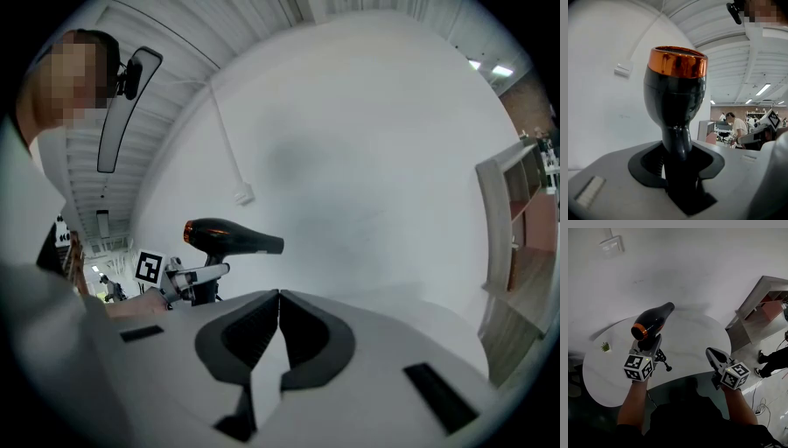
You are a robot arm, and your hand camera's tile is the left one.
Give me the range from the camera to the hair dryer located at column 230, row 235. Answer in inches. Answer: The camera is separated from the hair dryer located at column 230, row 235 by 10.9 in.
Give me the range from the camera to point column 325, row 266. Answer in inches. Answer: The camera is separated from point column 325, row 266 by 21.2 in.
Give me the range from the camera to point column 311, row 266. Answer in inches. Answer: The camera is separated from point column 311, row 266 by 22.1 in.
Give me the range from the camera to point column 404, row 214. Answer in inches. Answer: The camera is separated from point column 404, row 214 by 15.9 in.
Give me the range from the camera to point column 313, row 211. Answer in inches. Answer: The camera is separated from point column 313, row 211 by 21.2 in.
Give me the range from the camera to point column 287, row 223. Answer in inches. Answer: The camera is separated from point column 287, row 223 by 23.0 in.
